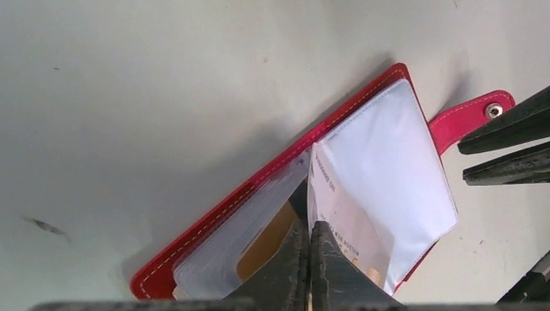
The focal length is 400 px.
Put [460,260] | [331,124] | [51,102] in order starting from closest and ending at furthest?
1. [51,102]
2. [331,124]
3. [460,260]

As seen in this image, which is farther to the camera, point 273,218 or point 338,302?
point 273,218

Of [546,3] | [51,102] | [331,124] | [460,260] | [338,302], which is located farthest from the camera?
[546,3]

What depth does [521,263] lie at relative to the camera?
11.26 inches

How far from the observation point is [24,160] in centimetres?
12.4

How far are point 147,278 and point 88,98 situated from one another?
62mm

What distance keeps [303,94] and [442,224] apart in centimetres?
10.9

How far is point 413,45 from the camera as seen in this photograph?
208mm

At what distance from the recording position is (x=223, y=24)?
0.154 metres

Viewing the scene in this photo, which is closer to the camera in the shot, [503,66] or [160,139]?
[160,139]

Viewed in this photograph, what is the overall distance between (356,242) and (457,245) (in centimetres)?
10.5

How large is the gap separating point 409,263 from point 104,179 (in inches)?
5.95

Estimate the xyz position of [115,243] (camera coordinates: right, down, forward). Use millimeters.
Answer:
(-53, 30, 137)

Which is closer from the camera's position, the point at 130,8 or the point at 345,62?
the point at 130,8

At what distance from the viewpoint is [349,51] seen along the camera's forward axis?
0.186 m

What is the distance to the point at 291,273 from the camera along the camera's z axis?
0.092 metres

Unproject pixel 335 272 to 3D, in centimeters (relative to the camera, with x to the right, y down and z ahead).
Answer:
(1.4, 2.8, 9.2)

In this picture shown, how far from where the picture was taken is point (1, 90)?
121 millimetres

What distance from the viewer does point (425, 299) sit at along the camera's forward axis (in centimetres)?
22.6

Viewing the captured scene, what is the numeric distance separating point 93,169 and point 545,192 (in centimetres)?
32.5

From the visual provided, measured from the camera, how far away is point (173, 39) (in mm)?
145

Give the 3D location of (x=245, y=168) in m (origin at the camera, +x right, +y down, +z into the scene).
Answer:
(-0.011, 0.005, 0.161)

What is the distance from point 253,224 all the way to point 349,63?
0.092 meters
